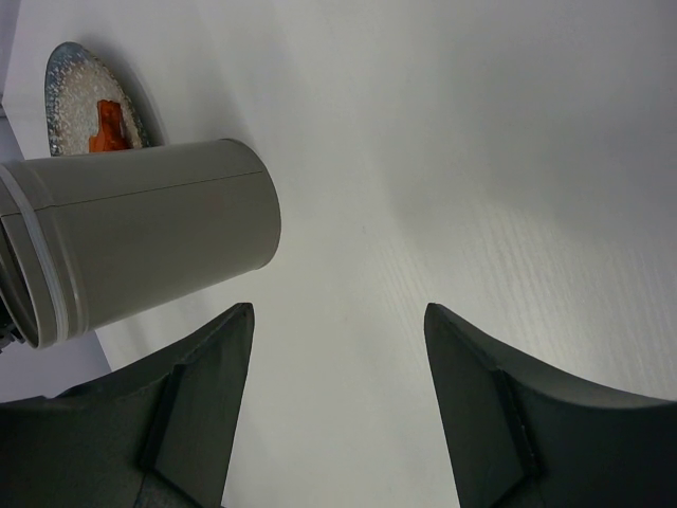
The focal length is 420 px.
Q: The spot at (21, 55) and the spot at (217, 205): which of them is farther from the lens?
A: spot at (21, 55)
Q: How far into the scene is the spot at (529, 118), counting from the camera? (in cm)
A: 17.3
Q: Of the spot at (363, 86) and the spot at (434, 422), which sits deeper in the scene?
A: spot at (434, 422)
Q: The spot at (364, 64) closer than the spot at (607, 400)?
A: No.
